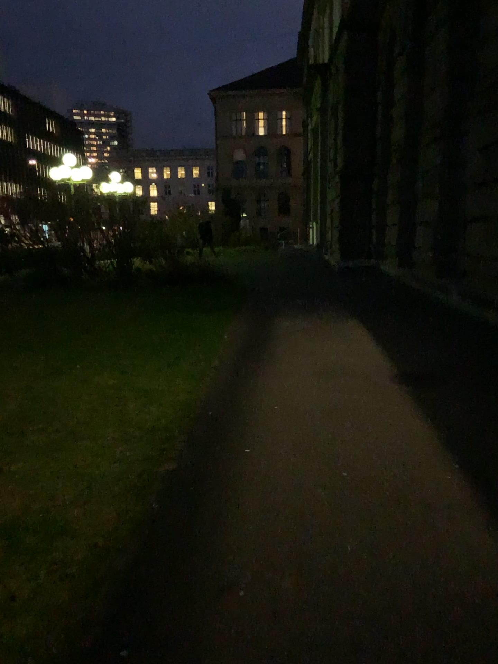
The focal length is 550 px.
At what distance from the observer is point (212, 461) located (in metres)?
3.41

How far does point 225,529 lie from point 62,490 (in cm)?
99

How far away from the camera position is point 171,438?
3766mm

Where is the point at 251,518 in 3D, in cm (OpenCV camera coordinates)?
(2, 97, 275)

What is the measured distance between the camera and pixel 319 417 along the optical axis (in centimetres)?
406

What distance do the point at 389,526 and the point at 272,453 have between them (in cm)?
101

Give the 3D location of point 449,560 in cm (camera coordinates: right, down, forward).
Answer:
(87, 102, 238)

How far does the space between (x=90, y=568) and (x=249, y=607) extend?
73 cm

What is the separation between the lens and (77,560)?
2.44 metres

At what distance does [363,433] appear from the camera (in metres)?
3.75

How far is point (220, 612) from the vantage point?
212 cm

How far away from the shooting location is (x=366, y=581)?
227 cm

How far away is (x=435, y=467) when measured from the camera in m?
3.21

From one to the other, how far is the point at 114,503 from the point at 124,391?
1799mm

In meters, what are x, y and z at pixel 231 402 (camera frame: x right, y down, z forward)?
(-0.14, 0.62, 4.44)

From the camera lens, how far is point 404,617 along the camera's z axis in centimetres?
206
